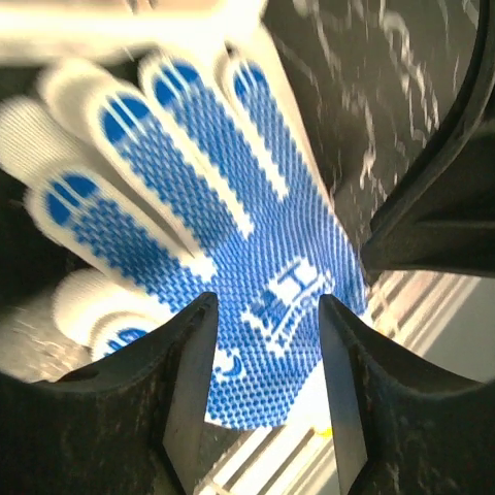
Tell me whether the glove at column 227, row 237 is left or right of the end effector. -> The answer is left.
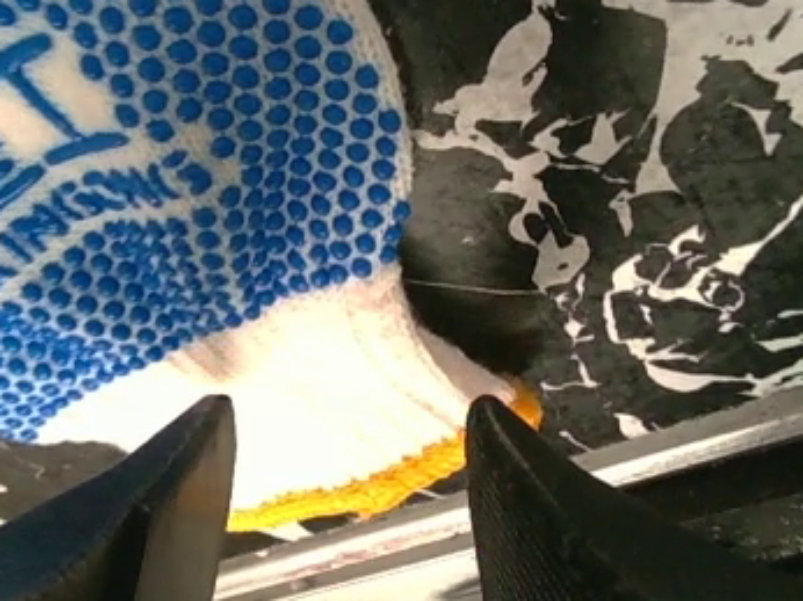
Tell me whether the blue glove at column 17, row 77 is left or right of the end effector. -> The answer is left.
